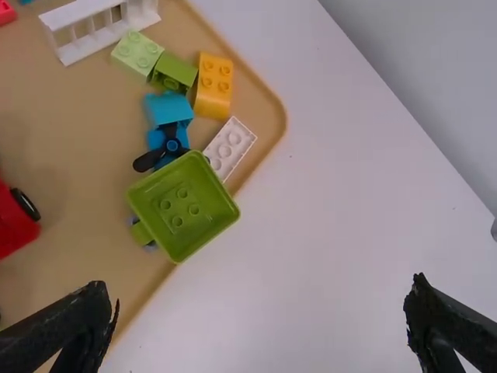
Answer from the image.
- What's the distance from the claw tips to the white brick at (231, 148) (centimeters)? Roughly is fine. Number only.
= 20
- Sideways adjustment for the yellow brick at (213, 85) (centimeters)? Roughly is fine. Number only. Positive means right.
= -4
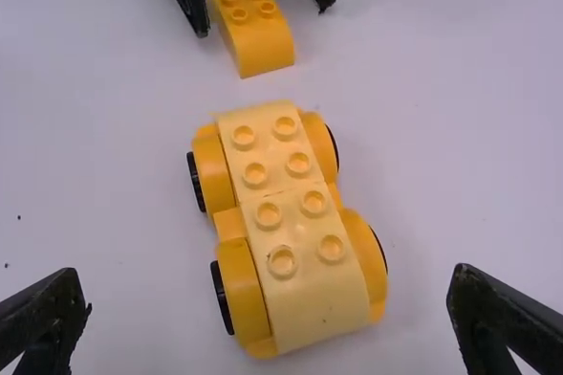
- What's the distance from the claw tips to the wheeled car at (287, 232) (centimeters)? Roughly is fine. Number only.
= 3
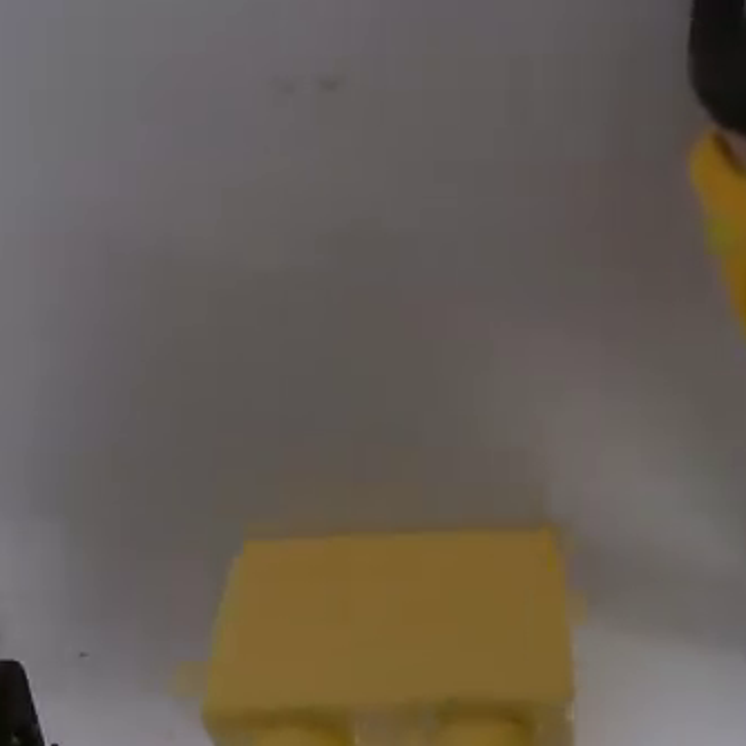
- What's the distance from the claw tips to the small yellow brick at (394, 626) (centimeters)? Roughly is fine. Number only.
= 2
